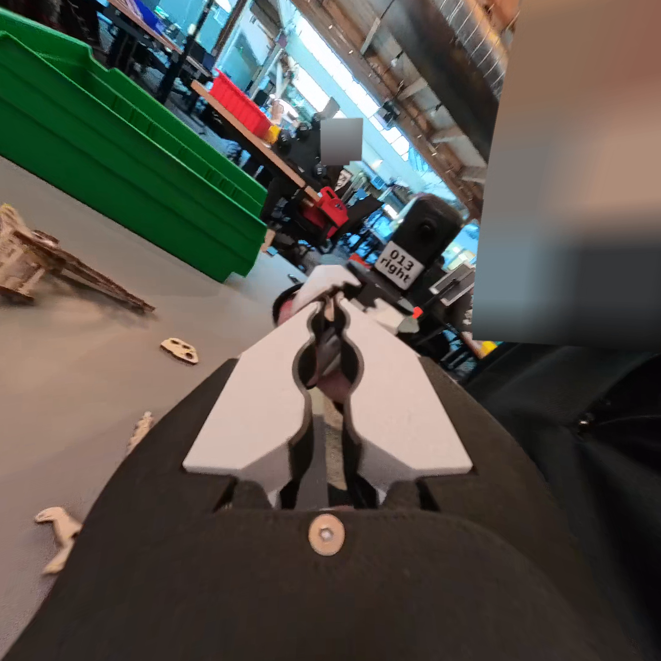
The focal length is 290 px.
For point (150, 17) and the green bin at (131, 164), whose distance to the camera is larger? Use a full sentence. Answer: Seen from the camera, of point (150, 17) and the green bin at (131, 164) the further one is point (150, 17).
For point (190, 411) and point (5, 265), whose distance to the camera is larger? Use a full sentence. Answer: Seen from the camera, of point (190, 411) and point (5, 265) the further one is point (5, 265).
For point (93, 154) and point (269, 377), whose distance to the camera is larger? Use a full sentence. Answer: Seen from the camera, of point (93, 154) and point (269, 377) the further one is point (93, 154).
For point (449, 28) and point (155, 657), whose distance to the camera is larger? Use a full sentence. Answer: Seen from the camera, of point (449, 28) and point (155, 657) the further one is point (449, 28).
If you stretched a string from point (155, 657) straight to the green bin at (131, 164), how long would it be? Use a full sentence. Answer: A straight line from point (155, 657) to the green bin at (131, 164) would be 37.4 cm long.
Please estimate how far point (5, 265) lies from point (190, 411). Use a full sentence. Answer: The distance from point (5, 265) to point (190, 411) is 19.7 cm.
Next, the distance between point (269, 377) and point (150, 17). Use a full sentence. Answer: The distance separating point (269, 377) and point (150, 17) is roughly 419.8 cm.
